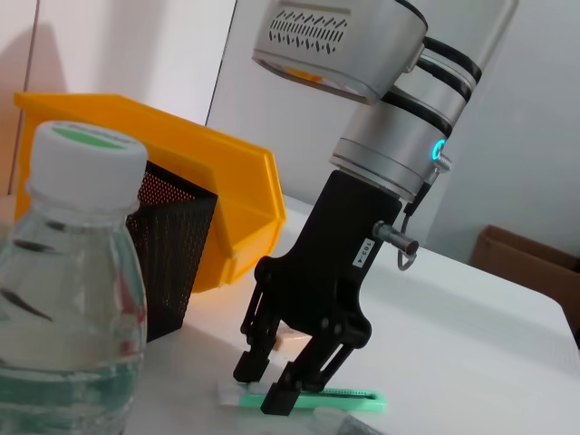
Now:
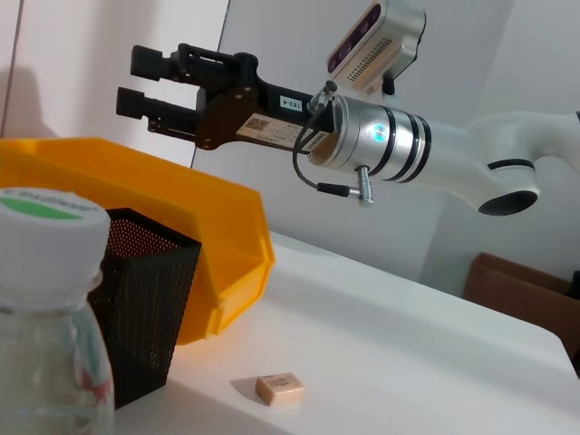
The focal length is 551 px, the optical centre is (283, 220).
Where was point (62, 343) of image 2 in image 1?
[104, 260]
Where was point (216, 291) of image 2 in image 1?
[230, 242]
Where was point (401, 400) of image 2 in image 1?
[403, 352]
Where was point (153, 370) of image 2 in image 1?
[170, 313]
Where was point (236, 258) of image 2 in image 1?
[248, 215]
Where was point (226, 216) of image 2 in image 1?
[239, 173]
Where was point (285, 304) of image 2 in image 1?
hidden
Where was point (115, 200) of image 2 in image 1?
hidden
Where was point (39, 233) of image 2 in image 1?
[88, 158]
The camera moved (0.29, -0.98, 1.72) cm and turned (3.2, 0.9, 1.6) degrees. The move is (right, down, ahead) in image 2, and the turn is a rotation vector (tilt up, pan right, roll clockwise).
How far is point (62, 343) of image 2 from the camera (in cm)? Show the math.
In image 1: (104, 260)
Lens distortion: small
Without the rotation = (104, 260) rotated by (-3.2, -0.9, -1.6) degrees = (95, 297)
Disparity in y = 297 - 343 = -46 px
Pixels from centre = 297 - 220 = 77 px
Depth = (focal length · move down - pixels from centre · move ahead) / disparity = (551 · (-0.98) - 77 · 1.72) / (-46) = (-539.98 - 132.44) / (-46) = -672.42 / (-46) = 14.6 cm
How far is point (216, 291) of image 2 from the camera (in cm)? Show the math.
In image 1: (230, 242)
Lens distortion: small
Without the rotation = (230, 242) rotated by (-3.2, -0.9, -1.6) degrees = (222, 275)
Disparity in y = 275 - 291 = -16 px
Pixels from centre = 275 - 220 = 55 px
Depth = (focal length · move down - pixels from centre · move ahead) / disparity = (551 · (-0.98) - 55 · 1.72) / (-16) = (-539.98 - 94.6) / (-16) = -634.58 / (-16) = 39.7 cm
